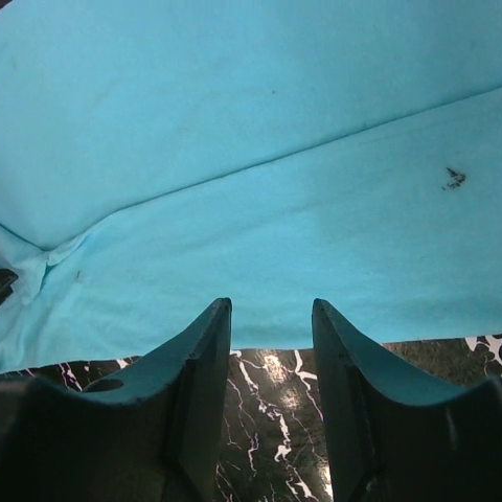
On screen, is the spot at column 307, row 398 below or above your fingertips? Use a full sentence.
In the photo, the spot at column 307, row 398 is below the fingertips.
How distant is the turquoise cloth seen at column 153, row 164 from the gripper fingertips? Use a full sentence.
Right now, the turquoise cloth seen at column 153, row 164 is 193 mm from the gripper tips.
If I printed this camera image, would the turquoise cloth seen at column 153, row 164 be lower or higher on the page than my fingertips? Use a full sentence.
The turquoise cloth seen at column 153, row 164 is higher in the camera image.
